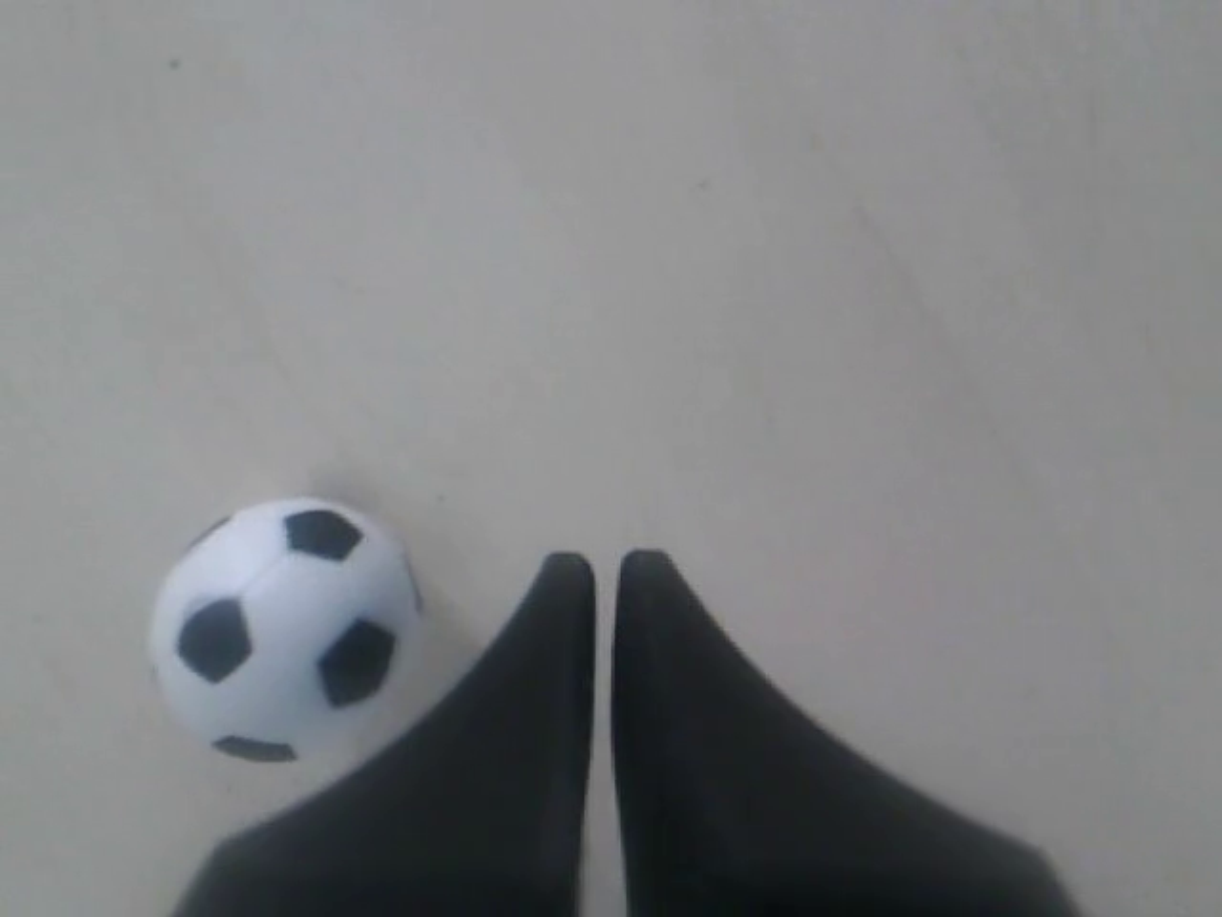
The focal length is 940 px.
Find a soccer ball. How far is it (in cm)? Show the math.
Pixel: (287, 616)
Edge pixels: (186, 554), (376, 696)
Span in pixels = sqrt((376 - 186)^2 + (696 - 554)^2) = 237 px
Real span: about 3.1 cm
Distance from the camera = focal length * real span / span in pixels = 940 * 3.1 / 237 = 12.3 cm
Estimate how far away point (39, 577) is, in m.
0.15
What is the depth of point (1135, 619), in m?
0.14
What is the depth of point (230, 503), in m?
0.15
